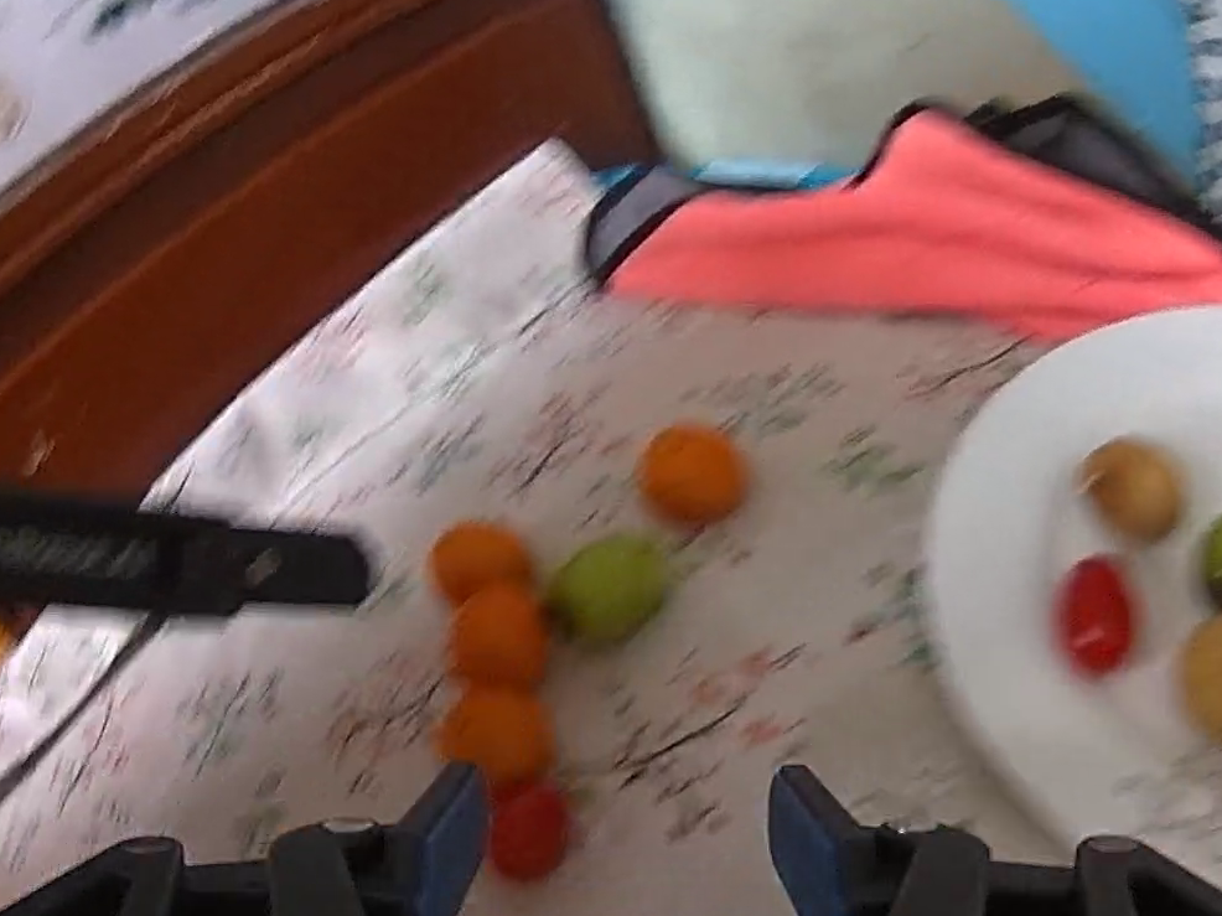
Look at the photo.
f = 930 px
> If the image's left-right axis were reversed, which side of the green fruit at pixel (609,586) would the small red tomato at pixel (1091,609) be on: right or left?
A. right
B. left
B
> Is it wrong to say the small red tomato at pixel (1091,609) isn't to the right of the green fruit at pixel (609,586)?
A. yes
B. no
A
